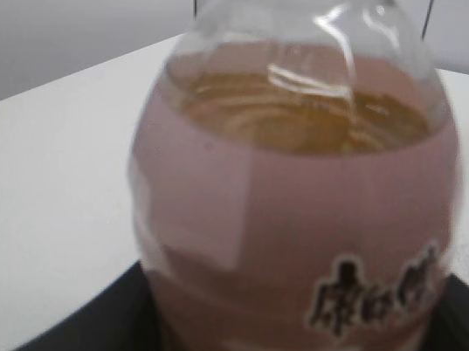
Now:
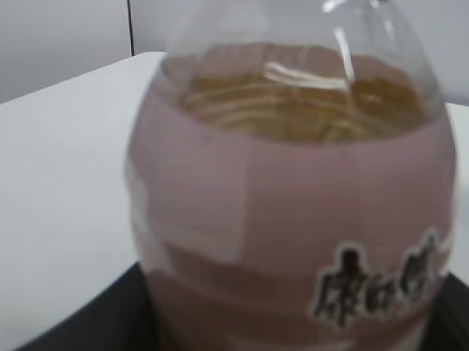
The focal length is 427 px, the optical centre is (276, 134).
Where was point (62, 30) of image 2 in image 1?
[138, 13]
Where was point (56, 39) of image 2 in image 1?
[132, 22]
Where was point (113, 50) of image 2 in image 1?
[180, 32]
